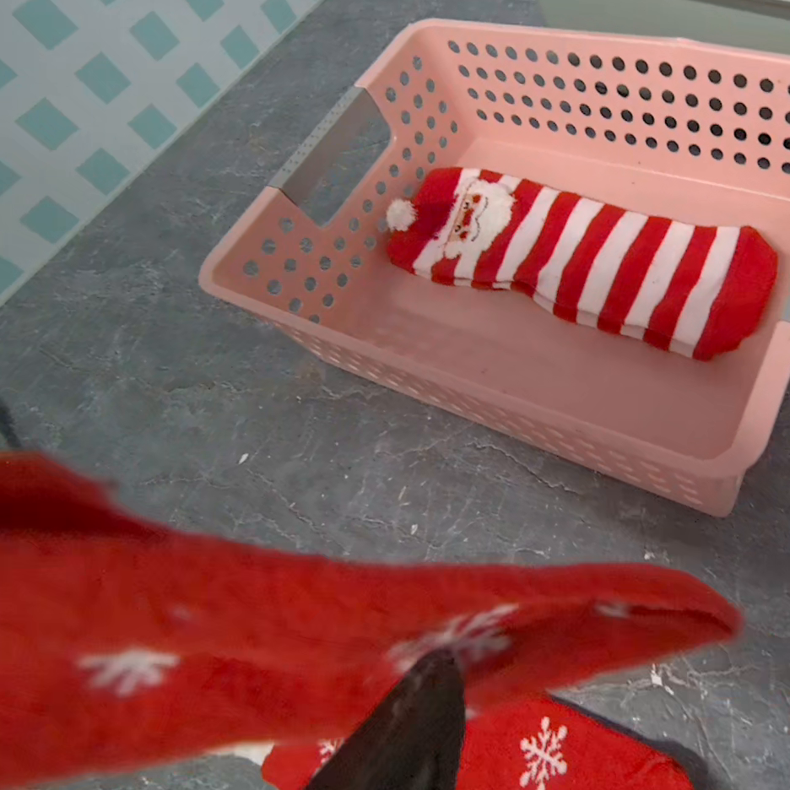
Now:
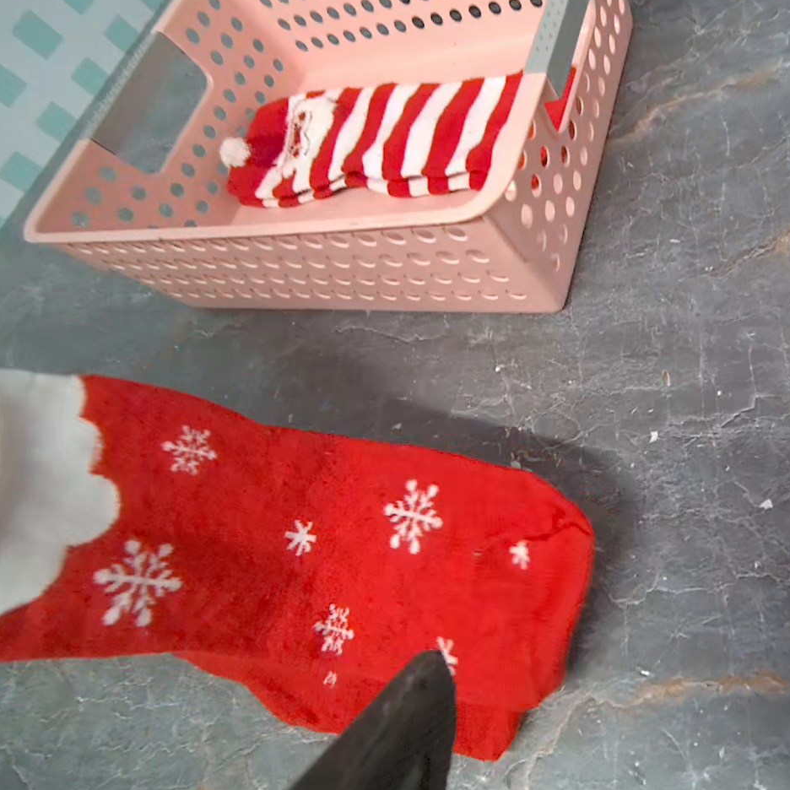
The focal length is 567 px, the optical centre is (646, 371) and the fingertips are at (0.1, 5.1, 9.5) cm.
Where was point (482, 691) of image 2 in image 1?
out of view
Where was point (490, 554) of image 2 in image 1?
out of view
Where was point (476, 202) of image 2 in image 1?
[721, 461]
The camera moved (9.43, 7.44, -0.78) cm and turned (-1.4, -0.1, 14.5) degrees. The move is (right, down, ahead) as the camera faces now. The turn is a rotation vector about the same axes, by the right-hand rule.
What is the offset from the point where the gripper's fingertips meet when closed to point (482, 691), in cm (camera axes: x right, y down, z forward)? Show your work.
In image 1: out of view, so can't triangulate
Depth ≈ 20.4 cm
Right of the camera ≈ -5.9 cm
Down from the camera ≈ 10.8 cm
From the fingertips = (right, down, depth) - fingertips = (-5.9, 10.8, 20.4) - (0.1, 5.1, 9.5) = (-6.0, 5.7, 10.9) cm
Between the fingers? no
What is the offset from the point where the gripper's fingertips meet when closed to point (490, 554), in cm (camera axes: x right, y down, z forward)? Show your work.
In image 1: out of view, so can't triangulate
Depth ≈ 21.6 cm
Right of the camera ≈ -6.0 cm
Down from the camera ≈ 6.5 cm
From the fingertips = (right, down, depth) - fingertips = (-6.0, 6.5, 21.6) - (0.1, 5.1, 9.5) = (-6.1, 1.4, 12.1) cm
Between the fingers? no
